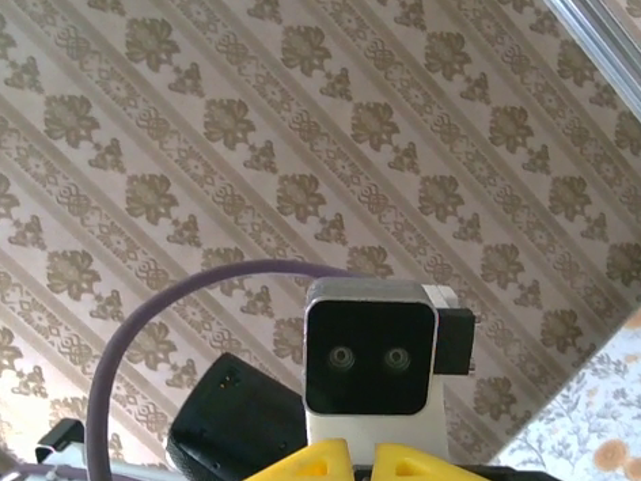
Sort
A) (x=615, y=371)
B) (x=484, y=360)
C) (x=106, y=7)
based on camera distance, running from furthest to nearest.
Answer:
(x=484, y=360)
(x=106, y=7)
(x=615, y=371)

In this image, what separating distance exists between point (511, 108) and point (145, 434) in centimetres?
68.0

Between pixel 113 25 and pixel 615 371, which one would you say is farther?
pixel 113 25

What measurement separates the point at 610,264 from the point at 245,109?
1.886 ft

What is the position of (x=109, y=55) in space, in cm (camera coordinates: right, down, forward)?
(-26.6, -23.4, 69.7)

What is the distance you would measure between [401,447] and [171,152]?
67.4 centimetres

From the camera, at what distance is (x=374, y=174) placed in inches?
28.97

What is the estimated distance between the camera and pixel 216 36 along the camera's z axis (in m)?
0.709

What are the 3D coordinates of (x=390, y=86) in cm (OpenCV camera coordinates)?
(9.7, -21.1, 73.4)

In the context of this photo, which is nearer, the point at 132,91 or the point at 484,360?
the point at 132,91

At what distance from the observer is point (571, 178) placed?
2.486ft

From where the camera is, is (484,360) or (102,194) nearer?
(102,194)

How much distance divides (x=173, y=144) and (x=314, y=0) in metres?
0.267

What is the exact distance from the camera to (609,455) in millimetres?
533

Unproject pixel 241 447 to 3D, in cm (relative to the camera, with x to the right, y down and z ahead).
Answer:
(-3.6, 9.4, 23.8)

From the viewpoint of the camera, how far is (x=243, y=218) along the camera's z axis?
0.721m

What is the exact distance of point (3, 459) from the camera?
27.62 inches

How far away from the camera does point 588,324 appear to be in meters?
0.767

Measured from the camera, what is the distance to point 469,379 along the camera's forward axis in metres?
0.754

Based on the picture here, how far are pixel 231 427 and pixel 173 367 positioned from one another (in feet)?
1.670

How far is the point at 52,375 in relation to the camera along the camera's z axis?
2.308 ft

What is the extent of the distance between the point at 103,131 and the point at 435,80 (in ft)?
1.458

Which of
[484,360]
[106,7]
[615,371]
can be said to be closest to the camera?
[615,371]
